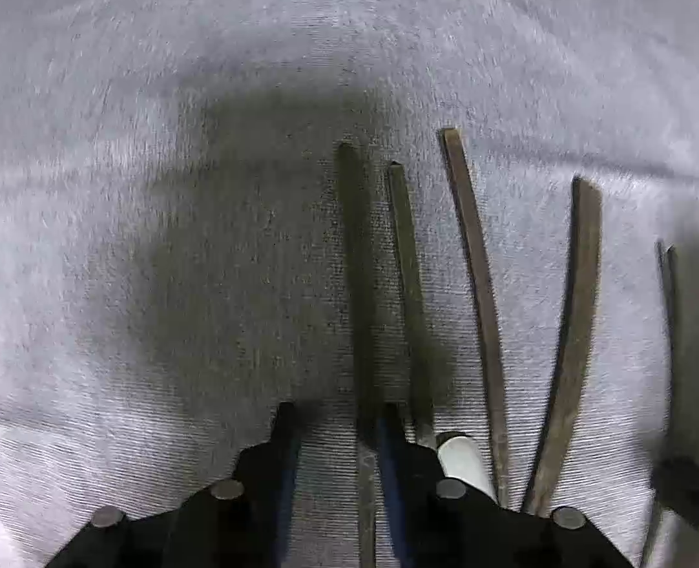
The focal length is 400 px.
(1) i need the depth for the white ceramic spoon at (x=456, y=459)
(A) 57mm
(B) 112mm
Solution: (B) 112mm
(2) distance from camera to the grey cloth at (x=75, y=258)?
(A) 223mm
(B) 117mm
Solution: (B) 117mm
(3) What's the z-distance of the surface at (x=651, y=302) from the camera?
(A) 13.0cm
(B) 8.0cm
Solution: (A) 13.0cm
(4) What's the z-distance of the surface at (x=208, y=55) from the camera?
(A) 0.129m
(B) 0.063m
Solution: (A) 0.129m
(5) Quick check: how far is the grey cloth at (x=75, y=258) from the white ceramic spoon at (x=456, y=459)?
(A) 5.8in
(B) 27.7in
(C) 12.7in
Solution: (A) 5.8in
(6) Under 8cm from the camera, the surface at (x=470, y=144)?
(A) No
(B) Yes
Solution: (A) No
